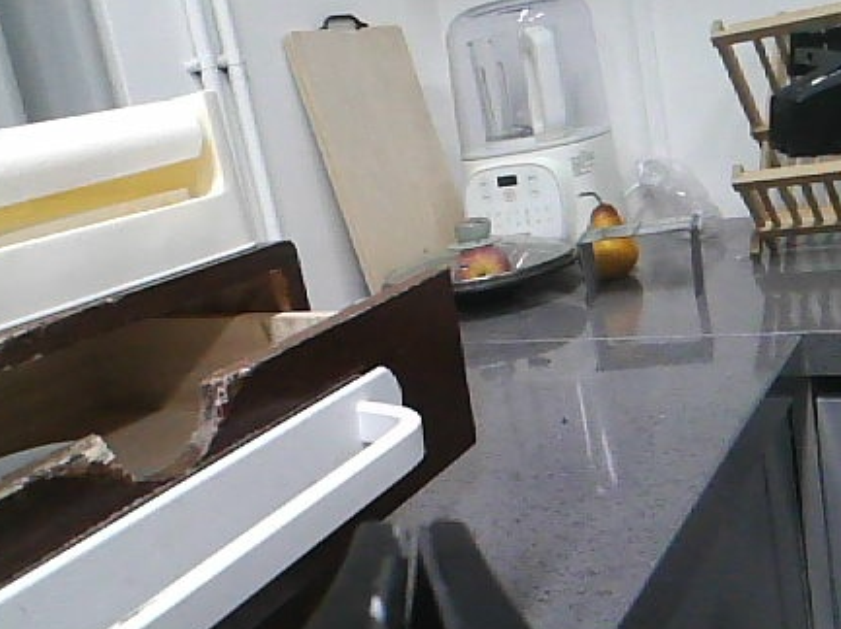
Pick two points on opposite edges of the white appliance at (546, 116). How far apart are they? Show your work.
True span ≈ 20.9 cm
Endpoints: (459, 126), (604, 110)
Apparent span = √((604 - 459)² + (126 - 110)²) = 146 px
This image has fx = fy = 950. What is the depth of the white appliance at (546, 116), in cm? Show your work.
Depth = focal length × true span / apparent span = 950 × 20.9 / 146 = 136.0 cm
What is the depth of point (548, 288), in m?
1.151
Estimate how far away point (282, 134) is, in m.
1.256
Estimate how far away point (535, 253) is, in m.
1.175
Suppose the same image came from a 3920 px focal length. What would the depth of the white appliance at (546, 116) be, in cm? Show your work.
Depth = focal length × true span / apparent span = 3920 × 20.9 / 146 = 561.2 cm
